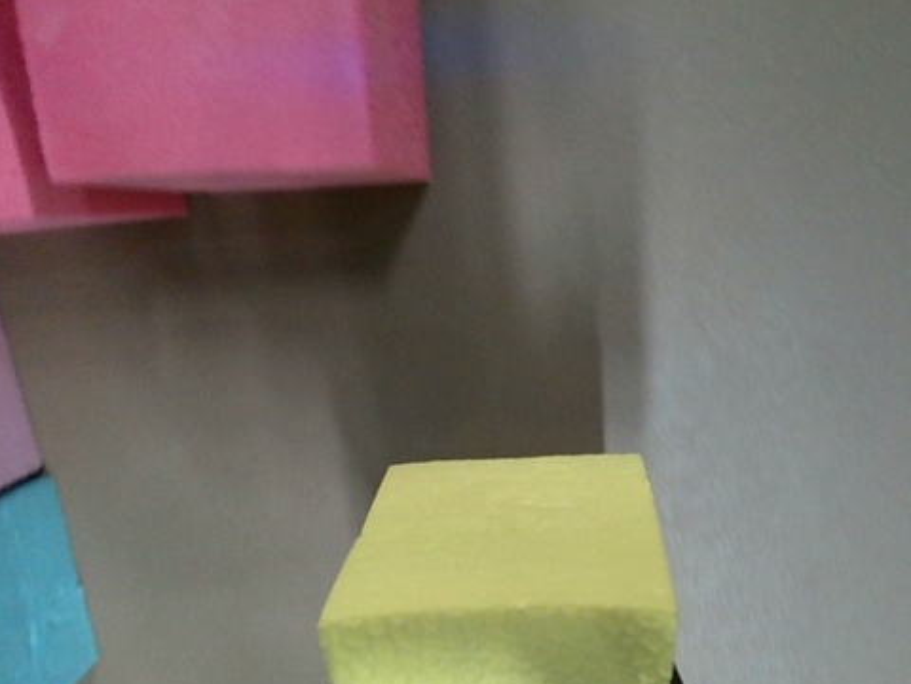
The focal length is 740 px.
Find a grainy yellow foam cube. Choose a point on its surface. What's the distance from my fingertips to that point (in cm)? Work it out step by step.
Where the fingertips would meet: pixel (518, 662), depth ≈ 16.4 cm
Grainy yellow foam cube: pixel (500, 610), depth ≈ 11.3 cm
Forward = object depth - fingertip depth = 11.3 - 16.4 = -5.1 cm
Right of the fingertips ≈ 0.1 cm
Down from the fingertips ≈ -2.6 cm
Distance = √(forward² + right² + down²) = √((-5.1)² + 0.1² + (-2.6)²) = 5.7 cm
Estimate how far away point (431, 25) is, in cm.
17.9
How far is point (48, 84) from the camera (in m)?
0.126
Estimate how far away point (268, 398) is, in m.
0.200
